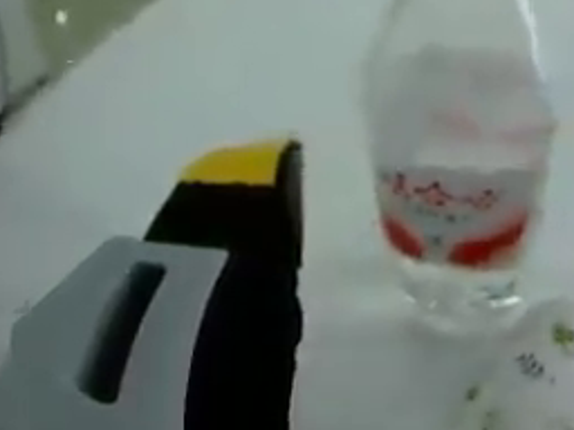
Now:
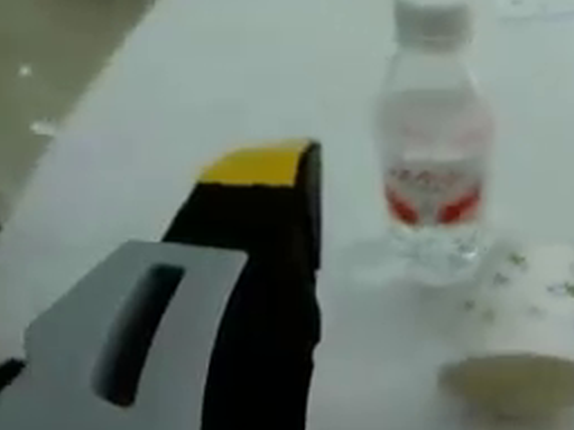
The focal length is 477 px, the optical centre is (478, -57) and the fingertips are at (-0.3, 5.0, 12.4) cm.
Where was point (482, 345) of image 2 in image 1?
out of view
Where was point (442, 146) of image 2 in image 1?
[486, 144]
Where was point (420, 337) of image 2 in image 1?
[418, 400]
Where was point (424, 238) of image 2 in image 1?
[432, 276]
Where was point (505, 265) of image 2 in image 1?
[545, 341]
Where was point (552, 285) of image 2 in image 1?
out of view
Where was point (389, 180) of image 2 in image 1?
[381, 189]
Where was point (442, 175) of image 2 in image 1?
[470, 194]
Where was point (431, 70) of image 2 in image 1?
[467, 12]
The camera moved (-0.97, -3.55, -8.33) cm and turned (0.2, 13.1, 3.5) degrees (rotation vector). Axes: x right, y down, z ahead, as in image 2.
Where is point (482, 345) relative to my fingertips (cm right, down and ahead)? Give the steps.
In image 1: out of view, so can't triangulate
Estimated depth ≈ 13.8 cm
Right of the camera ≈ 0.2 cm
Down from the camera ≈ 15.8 cm
Offset = (right, down, depth) − fingertips = (0.2, 15.8, 13.8) − (-0.3, 5.0, 12.4) = (0.5, 10.8, 1.4) cm
Is that point where the fingertips would close? no
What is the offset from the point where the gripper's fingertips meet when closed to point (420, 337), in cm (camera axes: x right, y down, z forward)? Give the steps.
In image 1: (418, 400)
Lens distortion: too large to triangulate
Estimated depth ≈ 18.4 cm
Right of the camera ≈ -3.0 cm
Down from the camera ≈ 20.6 cm
Offset = (right, down, depth) − fingertips = (-3.0, 20.6, 18.4) − (-0.3, 5.0, 12.4) = (-2.7, 15.6, 6.0) cm
Is that point where the fingertips would close? no
